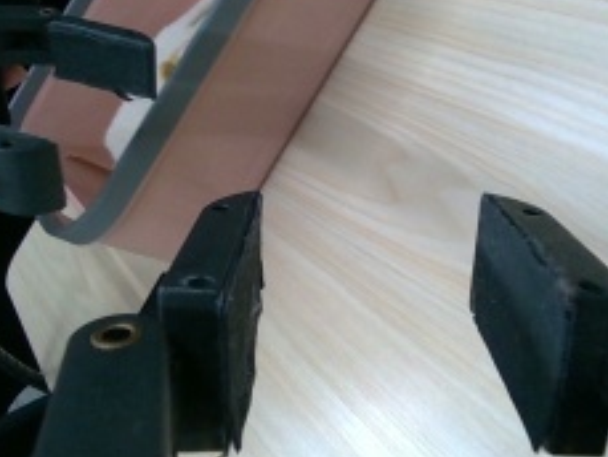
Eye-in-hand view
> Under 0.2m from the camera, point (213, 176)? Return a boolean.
false
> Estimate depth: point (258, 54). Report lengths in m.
0.294m
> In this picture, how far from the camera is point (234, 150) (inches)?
12.3in
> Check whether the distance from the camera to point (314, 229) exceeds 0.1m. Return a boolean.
true
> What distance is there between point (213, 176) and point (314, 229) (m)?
0.062m
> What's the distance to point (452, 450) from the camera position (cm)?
22.0cm
